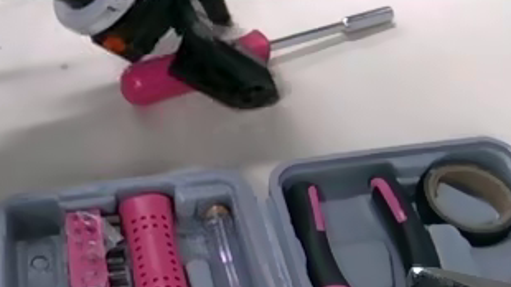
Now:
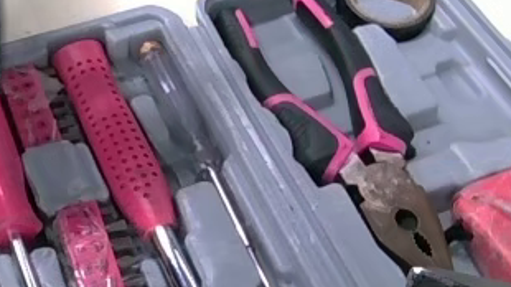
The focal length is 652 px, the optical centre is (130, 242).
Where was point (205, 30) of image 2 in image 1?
[274, 204]
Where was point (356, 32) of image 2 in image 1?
[430, 230]
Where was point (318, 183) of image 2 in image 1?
out of view
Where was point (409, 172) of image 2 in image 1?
out of view
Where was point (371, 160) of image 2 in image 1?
out of view
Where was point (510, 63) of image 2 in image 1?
out of view
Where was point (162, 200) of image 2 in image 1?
out of view
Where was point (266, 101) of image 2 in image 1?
out of view
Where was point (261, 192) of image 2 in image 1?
out of view
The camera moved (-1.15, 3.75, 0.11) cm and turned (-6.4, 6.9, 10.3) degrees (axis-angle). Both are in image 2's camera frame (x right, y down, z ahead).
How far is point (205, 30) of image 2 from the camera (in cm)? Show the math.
Match in image 1: (274, 204)
Lens distortion: small
With the camera's turn undone = (274, 204) rotated by (6.4, -6.9, -10.3) degrees = (180, 114)
Parallax in y = 114 - 30 = 84 px
Pixels from centre = 114 - 242 = -128 px
Depth = (focal length * move down - pixels from centre * move ahead) / parallax = (652 * 3.75 - (-128) * 0.11) / 84 = (2445 - (-14.08)) / 84 = 2459.08 / 84 = 29.3 cm
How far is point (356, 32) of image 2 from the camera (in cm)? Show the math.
Match in image 1: (430, 230)
Lens distortion: small
With the camera's turn undone = (430, 230) rotated by (6.4, -6.9, -10.3) degrees = (330, 114)
Parallax in y = 114 - 32 = 82 px
Pixels from centre = 114 - 242 = -128 px
Depth = (focal length * move down - pixels from centre * move ahead) / parallax = (652 * 3.75 - (-128) * 0.11) / 82 = (2445 - (-14.08)) / 82 = 2459.08 / 82 = 30.0 cm
